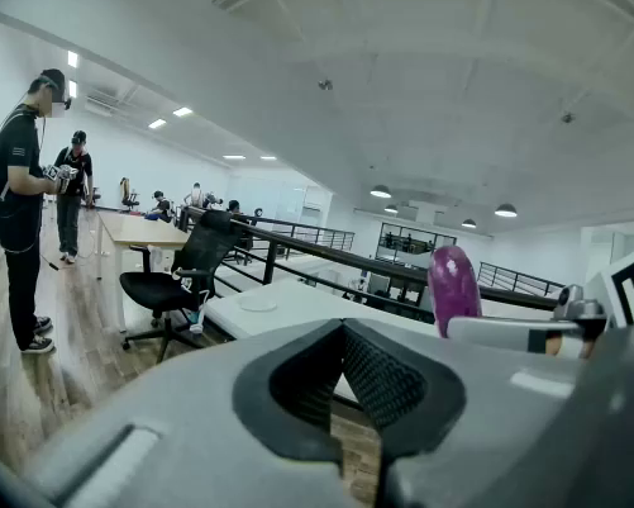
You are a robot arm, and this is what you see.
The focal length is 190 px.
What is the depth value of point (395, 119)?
290.3 centimetres.

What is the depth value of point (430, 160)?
391.3 centimetres.

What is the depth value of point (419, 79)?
185.8 centimetres.

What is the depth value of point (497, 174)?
337.8 centimetres.

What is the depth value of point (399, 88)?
214.6 centimetres.

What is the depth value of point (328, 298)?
111.0 centimetres.

